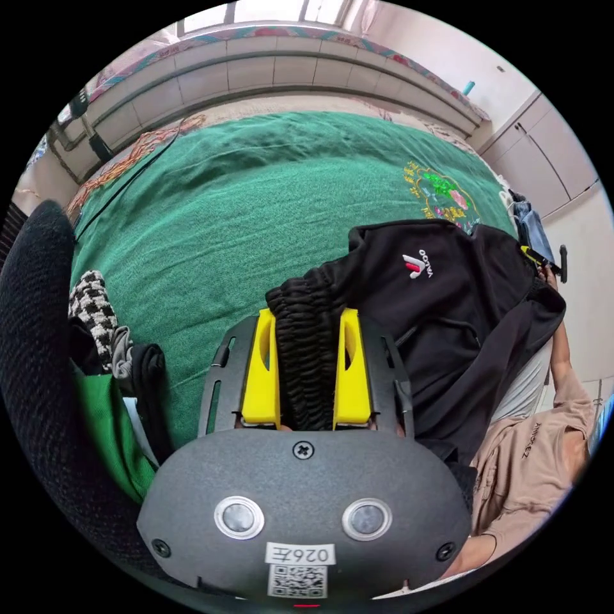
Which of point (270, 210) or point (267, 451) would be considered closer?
point (267, 451)

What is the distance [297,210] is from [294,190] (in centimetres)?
5.1

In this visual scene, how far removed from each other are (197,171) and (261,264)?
0.27m

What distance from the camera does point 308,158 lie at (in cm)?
31.3

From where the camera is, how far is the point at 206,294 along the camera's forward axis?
0.767 feet

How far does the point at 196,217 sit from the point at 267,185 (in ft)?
0.47

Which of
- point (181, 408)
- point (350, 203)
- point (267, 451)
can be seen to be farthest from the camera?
point (350, 203)

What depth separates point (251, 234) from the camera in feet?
0.84

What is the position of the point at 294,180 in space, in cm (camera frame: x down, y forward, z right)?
(-25.4, 29.0, -2.7)

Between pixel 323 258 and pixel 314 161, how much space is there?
0.835ft

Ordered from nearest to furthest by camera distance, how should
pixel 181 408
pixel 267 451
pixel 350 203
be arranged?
pixel 267 451, pixel 181 408, pixel 350 203

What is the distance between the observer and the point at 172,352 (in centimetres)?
21.5

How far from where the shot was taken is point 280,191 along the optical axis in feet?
0.91

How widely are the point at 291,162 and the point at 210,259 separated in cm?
27.6

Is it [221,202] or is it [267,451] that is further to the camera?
[221,202]

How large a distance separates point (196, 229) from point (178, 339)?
6.98 inches

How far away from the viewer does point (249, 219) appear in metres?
0.26

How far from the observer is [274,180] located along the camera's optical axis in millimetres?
288

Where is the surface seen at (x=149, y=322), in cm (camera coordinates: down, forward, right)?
(1.4, 21.4, -24.7)

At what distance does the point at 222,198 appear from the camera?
0.26 m

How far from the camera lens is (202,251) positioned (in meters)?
0.24

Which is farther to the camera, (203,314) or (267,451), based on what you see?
(203,314)

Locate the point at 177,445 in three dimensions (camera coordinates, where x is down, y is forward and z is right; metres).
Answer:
(0.204, 0.188, -0.203)
